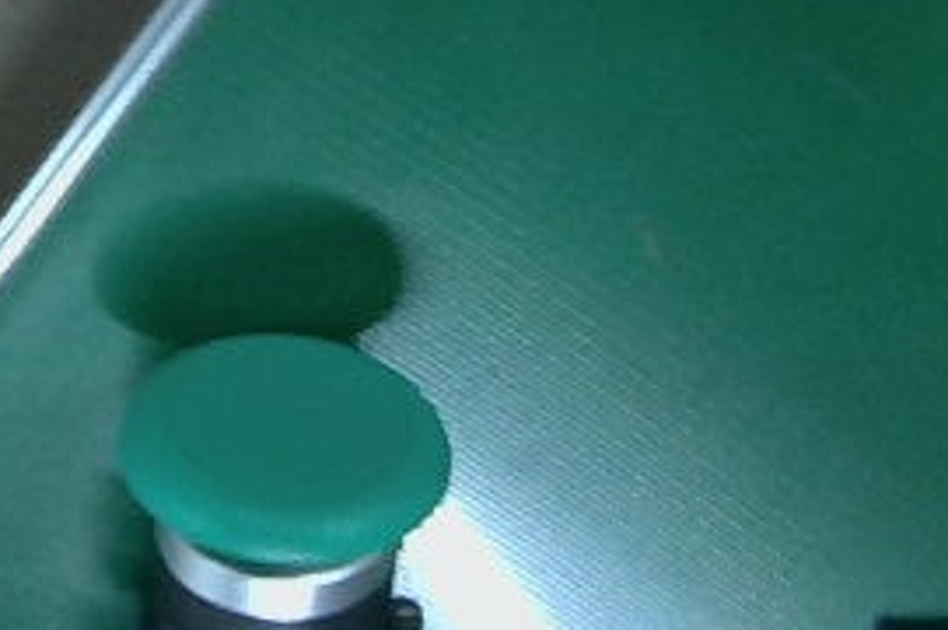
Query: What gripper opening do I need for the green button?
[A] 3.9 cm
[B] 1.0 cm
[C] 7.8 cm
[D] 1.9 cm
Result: [A] 3.9 cm
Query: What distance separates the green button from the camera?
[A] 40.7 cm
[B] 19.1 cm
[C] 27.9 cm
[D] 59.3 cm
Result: [B] 19.1 cm
